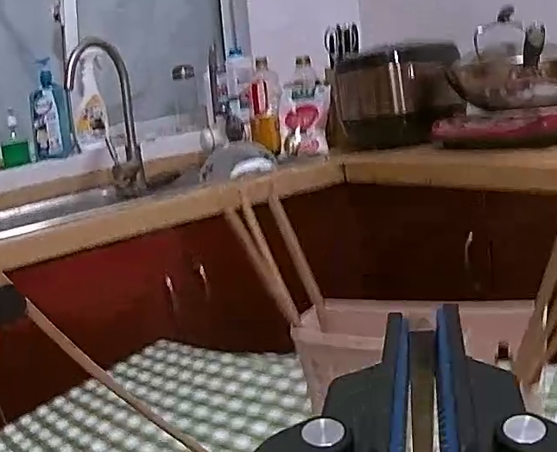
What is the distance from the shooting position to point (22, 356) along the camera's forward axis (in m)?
0.809

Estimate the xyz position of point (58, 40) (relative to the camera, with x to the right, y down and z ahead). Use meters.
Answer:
(-0.701, -0.532, 1.453)

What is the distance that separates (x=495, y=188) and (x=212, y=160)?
0.658 metres

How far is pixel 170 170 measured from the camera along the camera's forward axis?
1419 mm

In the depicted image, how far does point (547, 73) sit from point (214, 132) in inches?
35.37

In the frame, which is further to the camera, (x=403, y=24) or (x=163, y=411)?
(x=403, y=24)

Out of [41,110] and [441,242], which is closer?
[441,242]

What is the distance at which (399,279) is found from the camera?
40.71 inches

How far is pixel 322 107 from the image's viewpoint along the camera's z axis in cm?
136.0

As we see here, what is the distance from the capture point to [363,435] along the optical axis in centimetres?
8.3

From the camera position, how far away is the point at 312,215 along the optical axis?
1073 mm

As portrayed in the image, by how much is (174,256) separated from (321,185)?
335 mm

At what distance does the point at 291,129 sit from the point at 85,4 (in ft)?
2.635

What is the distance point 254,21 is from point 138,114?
46.4 cm

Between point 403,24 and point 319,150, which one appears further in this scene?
point 403,24

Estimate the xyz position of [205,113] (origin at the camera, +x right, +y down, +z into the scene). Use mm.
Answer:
(-231, -334, 1584)

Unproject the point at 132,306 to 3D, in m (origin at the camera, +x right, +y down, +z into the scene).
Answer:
(-0.259, 0.139, 0.896)

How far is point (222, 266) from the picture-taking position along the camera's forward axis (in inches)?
38.59

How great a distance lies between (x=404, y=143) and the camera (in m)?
1.142

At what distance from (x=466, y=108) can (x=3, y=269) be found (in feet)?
3.358

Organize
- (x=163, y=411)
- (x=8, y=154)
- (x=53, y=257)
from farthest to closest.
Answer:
(x=8, y=154)
(x=53, y=257)
(x=163, y=411)

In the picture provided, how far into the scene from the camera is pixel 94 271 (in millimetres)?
857

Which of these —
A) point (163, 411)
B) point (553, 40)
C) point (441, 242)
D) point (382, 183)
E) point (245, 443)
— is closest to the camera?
point (245, 443)
